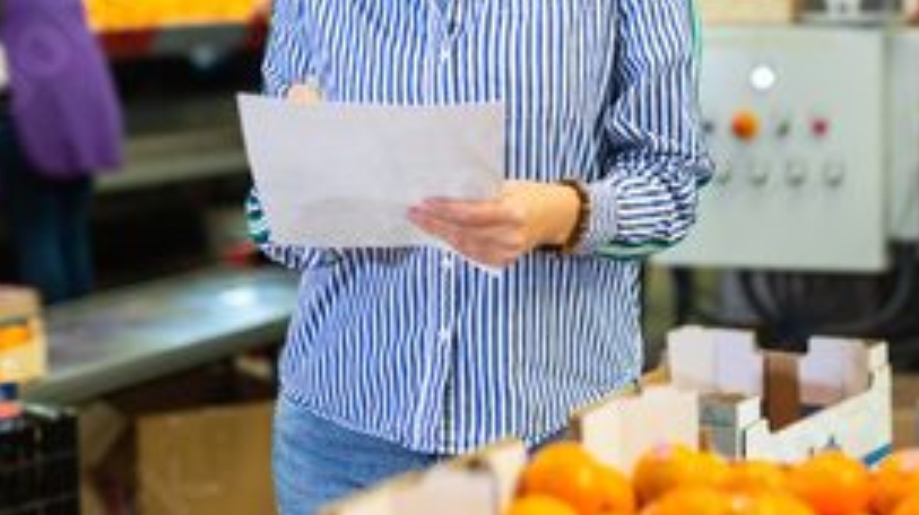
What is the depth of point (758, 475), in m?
1.680
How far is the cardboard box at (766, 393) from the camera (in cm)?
223.8
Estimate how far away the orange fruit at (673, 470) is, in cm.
168.2
